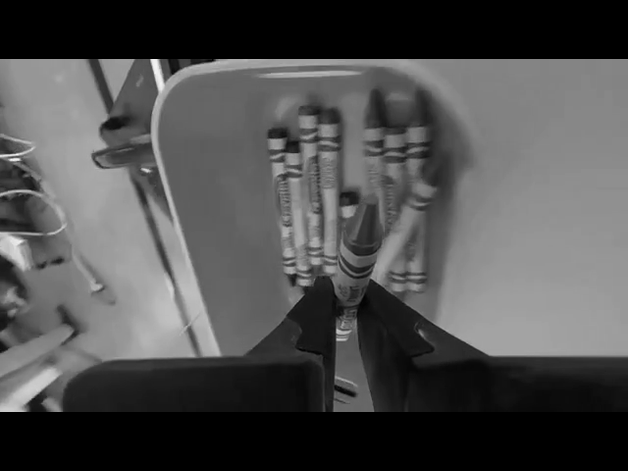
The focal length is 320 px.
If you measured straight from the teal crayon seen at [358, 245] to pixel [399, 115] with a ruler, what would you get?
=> 6.5 cm
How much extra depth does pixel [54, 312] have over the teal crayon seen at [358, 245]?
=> 244.8 cm
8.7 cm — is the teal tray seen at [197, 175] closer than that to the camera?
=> no
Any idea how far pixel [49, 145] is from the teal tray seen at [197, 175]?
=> 197.7 cm
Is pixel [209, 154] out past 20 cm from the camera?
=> no
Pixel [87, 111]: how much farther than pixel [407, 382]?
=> 126.1 cm
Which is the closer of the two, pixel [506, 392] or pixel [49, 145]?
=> pixel [506, 392]
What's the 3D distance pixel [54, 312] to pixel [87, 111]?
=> 200.2 cm
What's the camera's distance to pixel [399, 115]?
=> 11.7 cm
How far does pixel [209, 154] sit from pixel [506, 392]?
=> 12.3 cm
